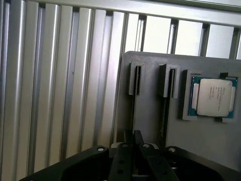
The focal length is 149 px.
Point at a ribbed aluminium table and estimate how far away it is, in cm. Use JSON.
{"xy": [56, 94], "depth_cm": 18.2}
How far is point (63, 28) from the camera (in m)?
0.177
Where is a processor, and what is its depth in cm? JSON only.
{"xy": [212, 96], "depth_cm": 16.4}
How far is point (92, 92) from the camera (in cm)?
18.3
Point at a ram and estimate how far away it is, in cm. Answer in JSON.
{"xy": [133, 109], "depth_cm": 16.5}
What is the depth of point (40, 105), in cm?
18.2
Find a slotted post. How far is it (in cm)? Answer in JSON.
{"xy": [135, 77], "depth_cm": 15.6}
